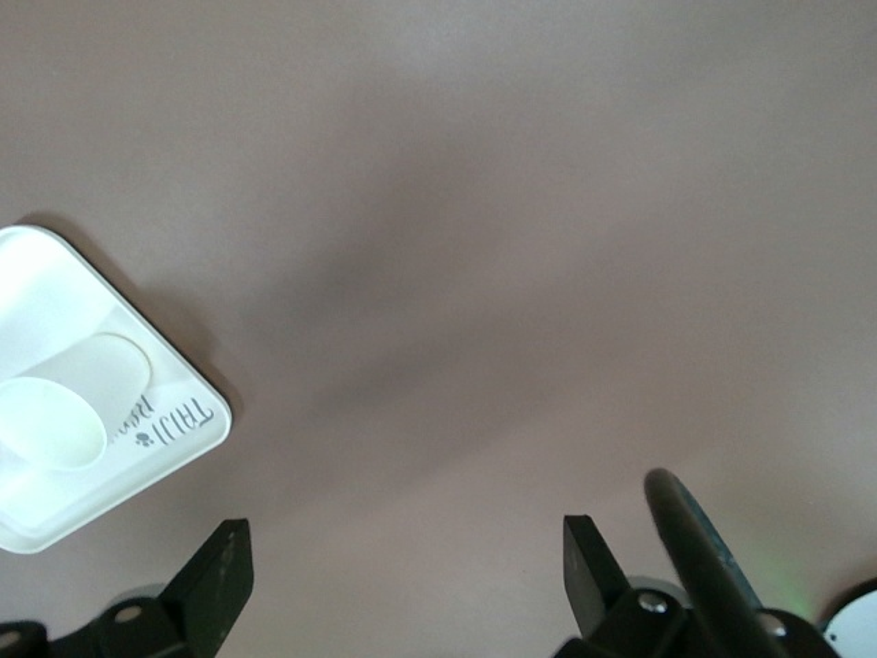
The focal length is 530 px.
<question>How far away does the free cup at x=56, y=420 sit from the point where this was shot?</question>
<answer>Approx. 357mm</answer>
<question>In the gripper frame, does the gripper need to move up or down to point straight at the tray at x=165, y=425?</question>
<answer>Down</answer>
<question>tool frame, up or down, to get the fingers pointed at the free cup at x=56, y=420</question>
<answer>Down</answer>
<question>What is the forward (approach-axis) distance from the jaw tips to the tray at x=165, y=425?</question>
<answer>Approx. 285mm</answer>
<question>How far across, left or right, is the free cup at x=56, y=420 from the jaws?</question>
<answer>Left: 249mm</answer>
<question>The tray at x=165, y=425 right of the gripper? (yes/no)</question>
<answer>No</answer>
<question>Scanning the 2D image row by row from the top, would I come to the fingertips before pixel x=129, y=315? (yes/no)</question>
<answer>No</answer>
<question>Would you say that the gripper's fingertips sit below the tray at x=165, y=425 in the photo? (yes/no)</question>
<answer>Yes</answer>
